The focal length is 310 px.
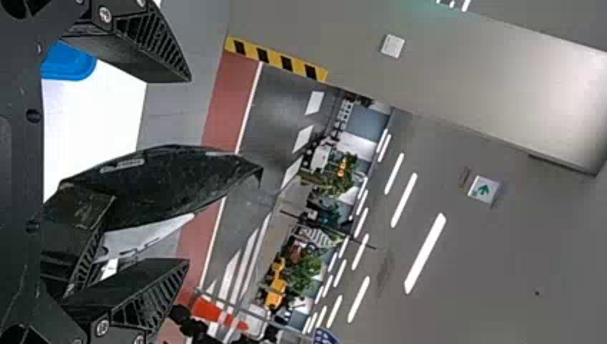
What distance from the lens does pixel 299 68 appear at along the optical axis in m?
2.185

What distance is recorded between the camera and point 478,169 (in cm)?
364.5

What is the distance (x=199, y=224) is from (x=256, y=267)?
4.391 m

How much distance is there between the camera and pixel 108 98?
0.471 m

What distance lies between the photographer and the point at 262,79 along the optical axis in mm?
3502

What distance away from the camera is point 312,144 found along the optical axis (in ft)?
32.439

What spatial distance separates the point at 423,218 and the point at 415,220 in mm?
351

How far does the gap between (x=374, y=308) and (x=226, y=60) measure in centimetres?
502.3

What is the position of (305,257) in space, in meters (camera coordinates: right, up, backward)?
(0.062, -3.137, -11.244)

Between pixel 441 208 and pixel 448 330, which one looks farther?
pixel 441 208

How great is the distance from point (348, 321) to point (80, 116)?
7599 millimetres

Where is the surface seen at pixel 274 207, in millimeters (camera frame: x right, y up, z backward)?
(-663, -808, -6915)

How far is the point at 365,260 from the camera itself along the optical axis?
788.6 cm

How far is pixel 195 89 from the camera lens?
2119 mm

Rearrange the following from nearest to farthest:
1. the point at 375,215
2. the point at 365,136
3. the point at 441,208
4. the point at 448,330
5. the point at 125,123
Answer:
the point at 125,123 < the point at 448,330 < the point at 441,208 < the point at 375,215 < the point at 365,136

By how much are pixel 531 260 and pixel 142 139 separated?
277.9 cm

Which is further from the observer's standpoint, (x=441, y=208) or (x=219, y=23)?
(x=441, y=208)

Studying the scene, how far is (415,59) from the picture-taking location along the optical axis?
202.8 cm

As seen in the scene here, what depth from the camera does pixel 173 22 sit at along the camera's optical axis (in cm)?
167.9

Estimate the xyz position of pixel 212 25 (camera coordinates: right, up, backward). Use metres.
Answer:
(-0.601, 0.959, -2.027)

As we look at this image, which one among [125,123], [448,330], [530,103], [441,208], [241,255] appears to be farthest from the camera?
[241,255]

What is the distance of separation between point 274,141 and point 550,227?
3.646 metres
